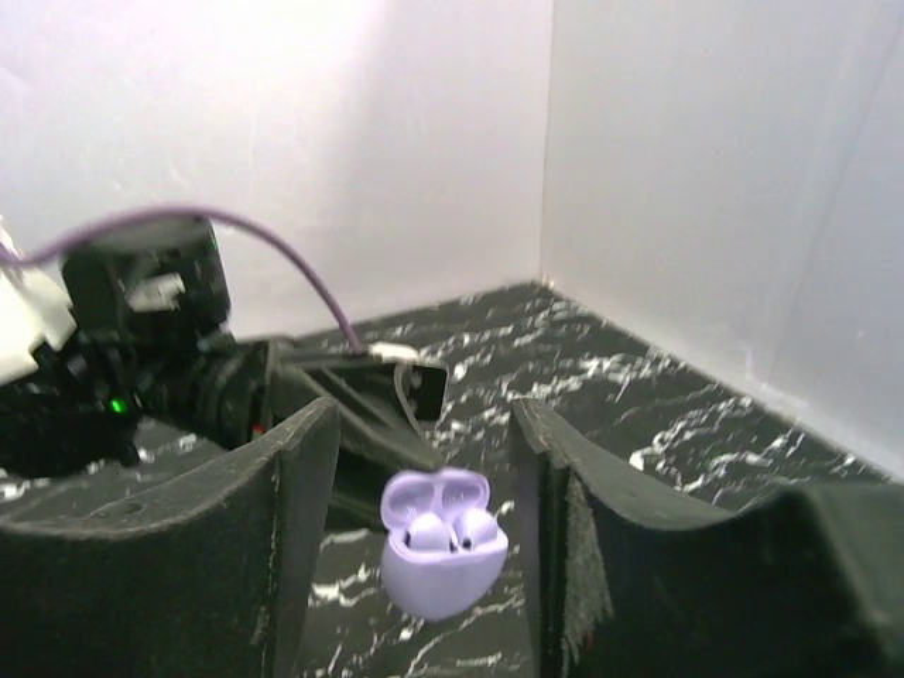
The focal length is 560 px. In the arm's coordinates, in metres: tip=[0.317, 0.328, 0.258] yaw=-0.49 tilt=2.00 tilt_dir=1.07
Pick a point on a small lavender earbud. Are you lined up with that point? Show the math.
Small lavender earbud: at (475, 528)
Where the gripper would land if lowered straight down: below the image
Offset right in the image ~ 0.017 m
Offset up in the image ~ 0.026 m
Image right, in the arm's axes = (cos(yaw), sin(yaw)) = (cos(-0.49), sin(-0.49)) = (0.882, -0.471)
Image up, in the arm's axes = (-sin(yaw), cos(yaw)) = (0.471, 0.882)
Move = offset right * image right + offset up * image up = 0.017 * (0.882, -0.471) + 0.026 * (0.471, 0.882) = (0.027, 0.015) m
Target = tip + move = (0.317, 0.328) + (0.027, 0.015) = (0.344, 0.343) m
Distance to move = sqrt(0.027**2 + 0.015**2) = 0.031 m
Lined up (within 0.02 m)? 0.031 >= 0.02, so no
